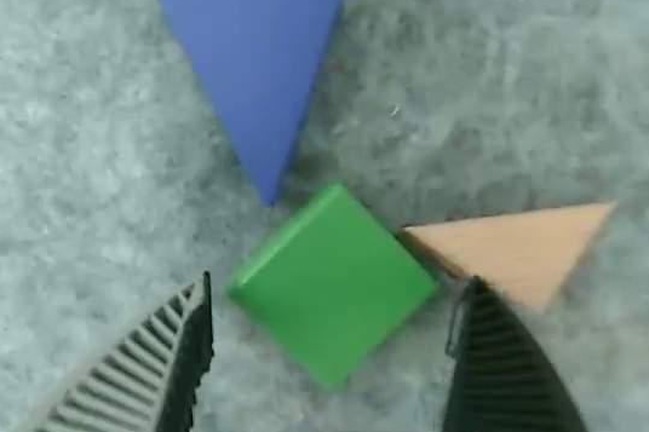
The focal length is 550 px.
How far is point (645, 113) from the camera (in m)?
0.126
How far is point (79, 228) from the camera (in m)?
0.128
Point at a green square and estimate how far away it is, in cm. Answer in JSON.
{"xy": [333, 281], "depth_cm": 12.2}
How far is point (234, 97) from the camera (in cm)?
11.4
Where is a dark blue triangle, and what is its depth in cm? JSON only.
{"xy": [240, 28], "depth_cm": 11.1}
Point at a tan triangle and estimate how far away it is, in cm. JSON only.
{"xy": [518, 251], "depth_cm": 12.3}
